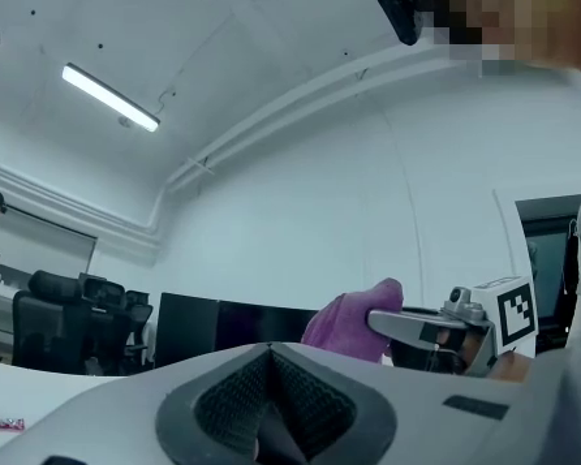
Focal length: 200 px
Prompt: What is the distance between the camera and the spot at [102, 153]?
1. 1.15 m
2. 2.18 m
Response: 2

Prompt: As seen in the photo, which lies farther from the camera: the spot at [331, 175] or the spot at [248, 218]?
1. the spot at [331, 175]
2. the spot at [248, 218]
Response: 2

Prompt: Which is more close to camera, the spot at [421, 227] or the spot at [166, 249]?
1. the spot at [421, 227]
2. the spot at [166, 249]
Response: 1

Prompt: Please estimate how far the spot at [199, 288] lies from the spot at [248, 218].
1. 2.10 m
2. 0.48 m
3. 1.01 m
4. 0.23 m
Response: 3

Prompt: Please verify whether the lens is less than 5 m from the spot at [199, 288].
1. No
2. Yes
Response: 2

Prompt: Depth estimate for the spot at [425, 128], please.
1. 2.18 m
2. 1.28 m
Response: 2

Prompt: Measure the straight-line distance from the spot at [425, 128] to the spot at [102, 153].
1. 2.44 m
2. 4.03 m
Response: 2

